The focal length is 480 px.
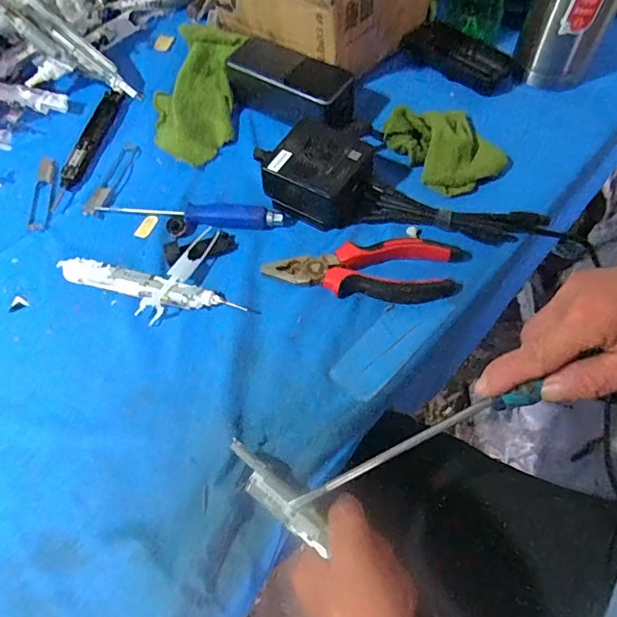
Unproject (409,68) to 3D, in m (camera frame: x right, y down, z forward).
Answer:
(0.112, -0.266, 0.532)

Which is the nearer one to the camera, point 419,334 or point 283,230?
point 419,334

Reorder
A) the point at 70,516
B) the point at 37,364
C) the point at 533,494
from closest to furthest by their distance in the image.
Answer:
the point at 70,516 < the point at 37,364 < the point at 533,494

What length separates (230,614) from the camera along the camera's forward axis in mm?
308

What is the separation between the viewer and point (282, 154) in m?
0.42

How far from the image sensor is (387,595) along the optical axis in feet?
0.88

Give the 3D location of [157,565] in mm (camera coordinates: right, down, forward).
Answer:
(-96, 163, 305)

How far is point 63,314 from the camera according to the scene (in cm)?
41.0

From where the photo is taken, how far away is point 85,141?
49.2 centimetres

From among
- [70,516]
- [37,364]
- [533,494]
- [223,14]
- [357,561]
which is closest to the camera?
[357,561]

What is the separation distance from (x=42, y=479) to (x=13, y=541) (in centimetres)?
4.1

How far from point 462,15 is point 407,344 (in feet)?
1.37

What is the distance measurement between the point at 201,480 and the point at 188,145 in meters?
0.33

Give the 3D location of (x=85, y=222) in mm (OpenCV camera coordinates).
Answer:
(-213, -82, 457)

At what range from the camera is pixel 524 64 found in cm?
50.8

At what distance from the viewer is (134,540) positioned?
1.039ft

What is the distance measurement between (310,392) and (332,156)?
206 mm

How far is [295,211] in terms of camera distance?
0.44 m

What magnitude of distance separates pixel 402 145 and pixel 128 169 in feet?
0.90

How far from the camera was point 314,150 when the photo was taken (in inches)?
16.56

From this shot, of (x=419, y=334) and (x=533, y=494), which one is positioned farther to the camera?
(x=533, y=494)

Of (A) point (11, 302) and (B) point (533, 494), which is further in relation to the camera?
(B) point (533, 494)
